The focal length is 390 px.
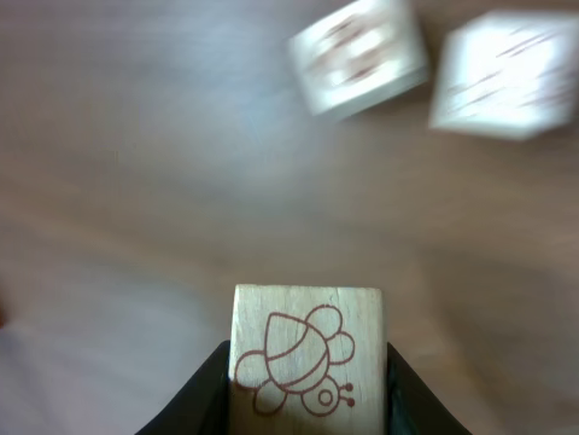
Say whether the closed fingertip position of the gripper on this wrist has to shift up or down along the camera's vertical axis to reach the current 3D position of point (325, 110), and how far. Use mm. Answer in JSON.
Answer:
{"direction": "up", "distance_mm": 73}

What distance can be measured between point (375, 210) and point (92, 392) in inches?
8.56

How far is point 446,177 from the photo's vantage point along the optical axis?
154mm

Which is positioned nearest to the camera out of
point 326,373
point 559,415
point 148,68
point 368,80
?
point 326,373

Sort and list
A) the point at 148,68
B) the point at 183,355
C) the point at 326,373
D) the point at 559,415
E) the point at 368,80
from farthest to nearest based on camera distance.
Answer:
the point at 183,355 > the point at 148,68 > the point at 559,415 > the point at 368,80 > the point at 326,373

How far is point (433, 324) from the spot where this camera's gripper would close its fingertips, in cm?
9.3

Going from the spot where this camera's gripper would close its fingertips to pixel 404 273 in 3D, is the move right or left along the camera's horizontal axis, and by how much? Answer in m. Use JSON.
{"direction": "right", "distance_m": 0.046}

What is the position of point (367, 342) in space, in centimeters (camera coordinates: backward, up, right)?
(-7.9, -2.5, 1.6)

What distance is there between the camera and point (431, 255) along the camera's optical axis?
162 mm

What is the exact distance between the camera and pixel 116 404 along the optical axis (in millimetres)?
249

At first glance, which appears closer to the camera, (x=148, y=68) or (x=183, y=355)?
(x=148, y=68)

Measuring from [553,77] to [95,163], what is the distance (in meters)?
0.215

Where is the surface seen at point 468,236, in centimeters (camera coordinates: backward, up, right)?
(-15.5, -0.8, 7.3)

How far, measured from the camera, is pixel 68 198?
0.233 meters

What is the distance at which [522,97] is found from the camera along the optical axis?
114 mm

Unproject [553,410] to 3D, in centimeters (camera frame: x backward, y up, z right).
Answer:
(-15.4, -7.9, 10.8)

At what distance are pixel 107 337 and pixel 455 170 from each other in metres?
0.217

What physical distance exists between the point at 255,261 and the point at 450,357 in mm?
99

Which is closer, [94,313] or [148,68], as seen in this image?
[148,68]

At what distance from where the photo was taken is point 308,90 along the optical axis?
17.0 centimetres

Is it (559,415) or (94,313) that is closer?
(559,415)

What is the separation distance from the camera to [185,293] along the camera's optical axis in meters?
0.214

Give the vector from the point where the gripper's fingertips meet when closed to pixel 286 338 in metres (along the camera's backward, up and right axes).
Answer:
(0.015, 0.010, -0.005)

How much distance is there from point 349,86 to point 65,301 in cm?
22.0

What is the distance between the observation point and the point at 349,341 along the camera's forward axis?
79 mm

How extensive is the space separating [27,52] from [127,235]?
0.118 meters

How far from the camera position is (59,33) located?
0.214 metres
